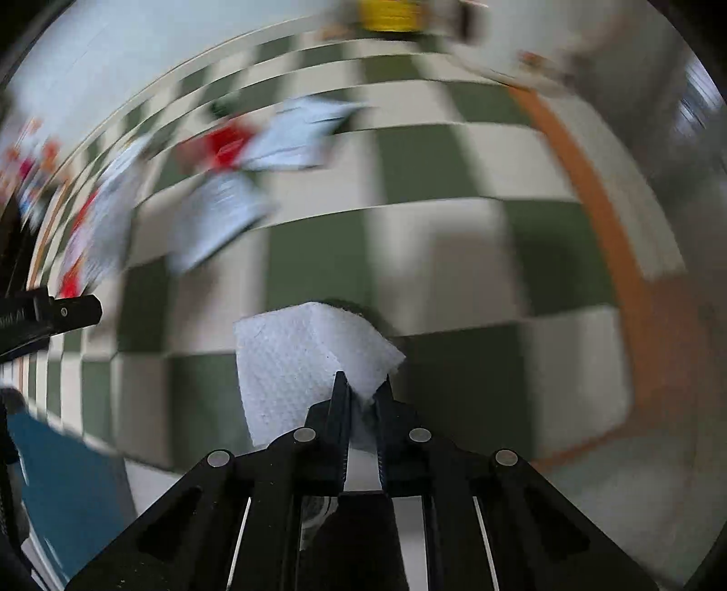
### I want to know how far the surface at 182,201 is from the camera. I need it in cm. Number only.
19.3

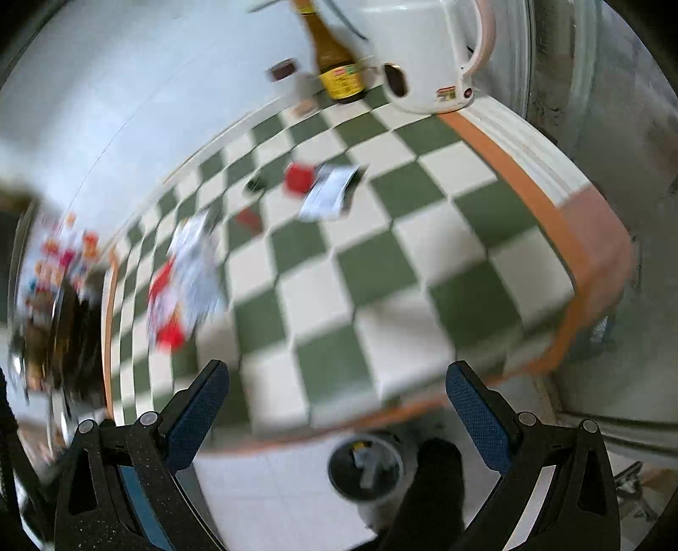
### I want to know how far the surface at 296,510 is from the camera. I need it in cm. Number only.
88.7

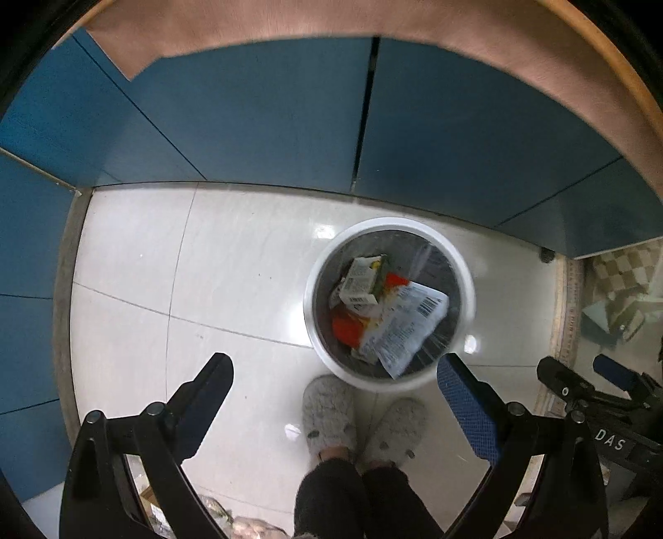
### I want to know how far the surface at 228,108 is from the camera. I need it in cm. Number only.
27.0

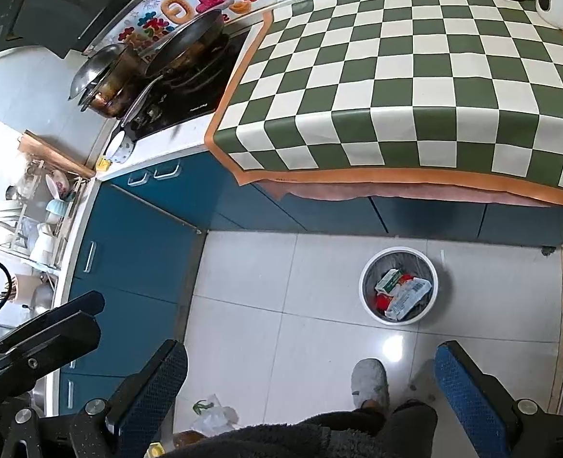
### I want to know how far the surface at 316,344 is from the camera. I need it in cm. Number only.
118.8

